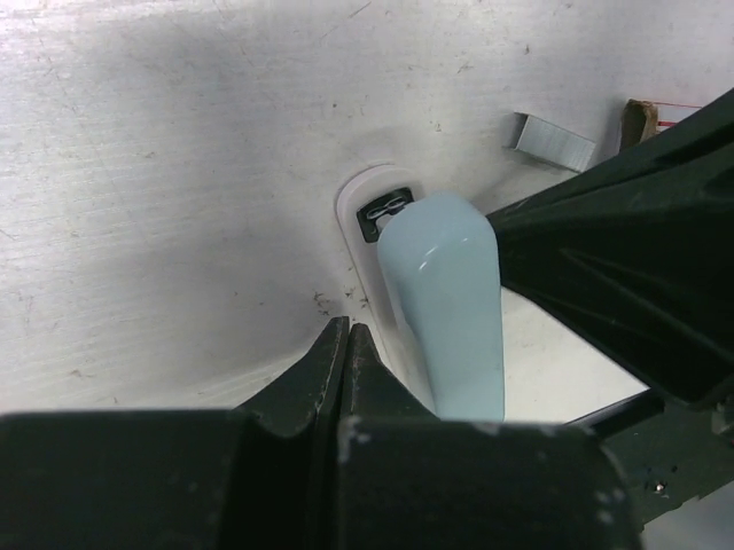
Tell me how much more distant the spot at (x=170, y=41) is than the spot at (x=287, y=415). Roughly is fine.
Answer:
~4 centimetres
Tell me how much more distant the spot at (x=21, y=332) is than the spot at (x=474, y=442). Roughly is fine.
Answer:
~9 centimetres
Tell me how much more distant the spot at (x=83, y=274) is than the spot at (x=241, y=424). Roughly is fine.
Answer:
~9 centimetres
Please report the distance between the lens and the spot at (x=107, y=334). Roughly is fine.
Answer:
~14 centimetres
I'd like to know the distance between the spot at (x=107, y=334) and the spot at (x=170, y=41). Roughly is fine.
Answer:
~8 centimetres
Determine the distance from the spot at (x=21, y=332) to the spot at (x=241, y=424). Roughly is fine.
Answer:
~12 centimetres
